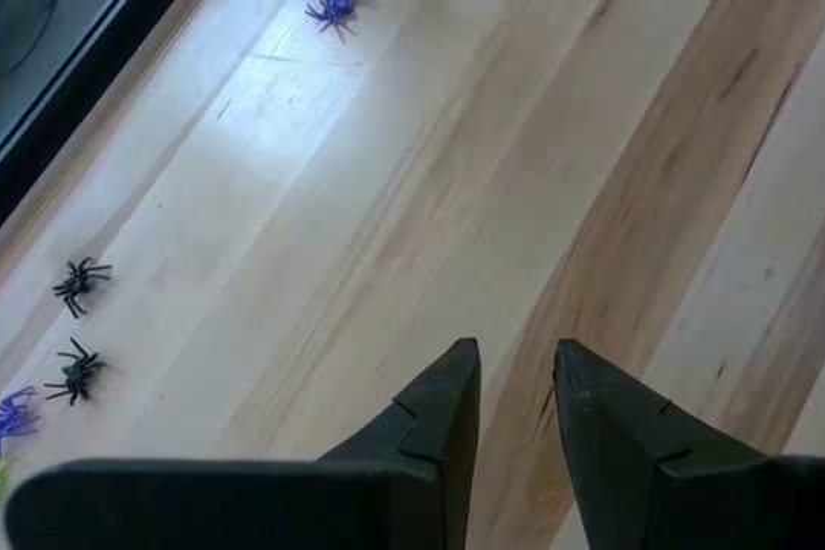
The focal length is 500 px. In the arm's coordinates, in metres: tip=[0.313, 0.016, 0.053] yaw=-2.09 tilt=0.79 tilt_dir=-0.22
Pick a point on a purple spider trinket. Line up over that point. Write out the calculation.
Purple spider trinket: pixel (9, 420)
Where the gripper would land: (564, 406)
Error right in the image ≈ -0.271 m
Error up in the image ≈ 0.005 m (measured in the arm's xy plane; from this camera angle, the point appears below the landing spot)
Image right, in the arm's axes = (cos(yaw), sin(yaw)) = (cos(-2.09), sin(-2.09)) = (-0.496, -0.868)
Image up, in the arm's axes = (-sin(yaw), cos(yaw)) = (0.868, -0.496)
Move = error right × image right + error up × image up = -0.271 × (-0.496, -0.868) + 0.005 × (0.868, -0.496) = (0.139, 0.233) m
New position = tip + move = (0.313, 0.016) + (0.139, 0.233) = (0.452, 0.249) m
Distance to move = √(0.139² + 0.233²) = 0.271 m
Lined up before moving (within 0.02 m)? 0.271 ≥ 0.02, so no
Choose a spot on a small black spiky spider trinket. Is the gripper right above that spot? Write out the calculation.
Small black spiky spider trinket: pixel (78, 284)
Where the gripper would land: (564, 406)
Error right in the image ≈ -0.250 m
Error up in the image ≈ 0.074 m
Image right, in the arm's axes = (cos(yaw), sin(yaw)) = (cos(-2.09), sin(-2.09)) = (-0.496, -0.868)
Image up, in the arm's axes = (-sin(yaw), cos(yaw)) = (0.868, -0.496)
Move = error right × image right + error up × image up = -0.250 × (-0.496, -0.868) + 0.074 × (0.868, -0.496) = (0.188, 0.180) m
New position = tip + move = (0.313, 0.016) + (0.188, 0.180) = (0.501, 0.196) m
Distance to move = √(0.188² + 0.180²) = 0.260 m
Lined up (within 0.02 m)? 0.260 ≥ 0.02, so no
